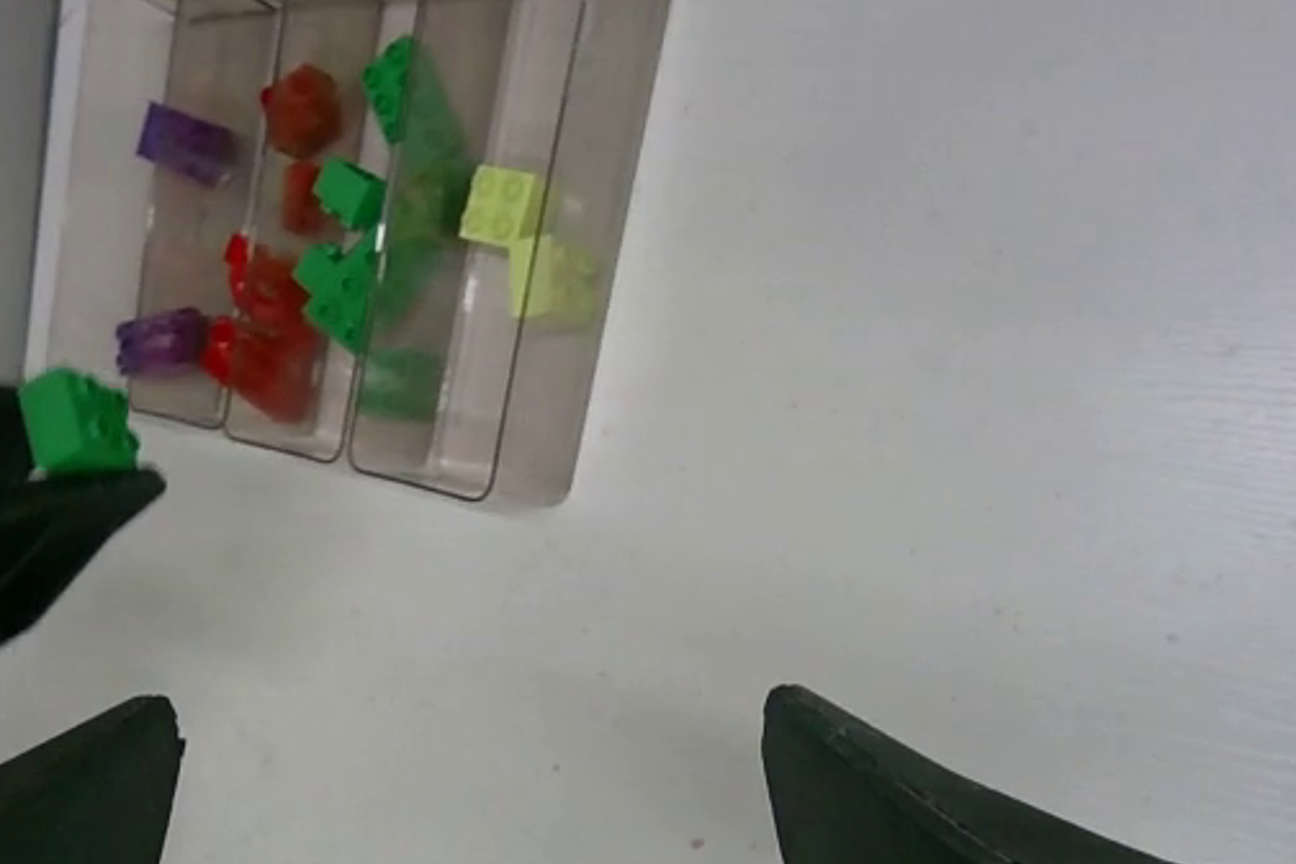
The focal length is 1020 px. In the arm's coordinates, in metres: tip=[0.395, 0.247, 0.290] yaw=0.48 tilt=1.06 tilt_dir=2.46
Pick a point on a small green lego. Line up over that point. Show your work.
Small green lego: at (78, 433)
Going straight down, the gripper lands at: (912, 662)
Error right in the image ≈ -0.208 m
Error up in the image ≈ 0.077 m
Image right, in the arm's axes = (cos(yaw), sin(yaw)) = (cos(0.48), sin(0.48)) = (0.887, 0.462)
Image up, in the arm's axes = (-sin(yaw), cos(yaw)) = (-0.462, 0.887)
Move = error right * image right + error up * image up = -0.208 * (0.887, 0.462) + 0.077 * (-0.462, 0.887) = (-0.220, -0.028) m
Goal = tip + move = (0.395, 0.247) + (-0.220, -0.028) = (0.175, 0.219) m
Distance to move = sqrt((-0.220)^2 + (-0.028)^2) = 0.222 m
Lined up before the move (within 0.02 m)? 0.222 >= 0.02, so no
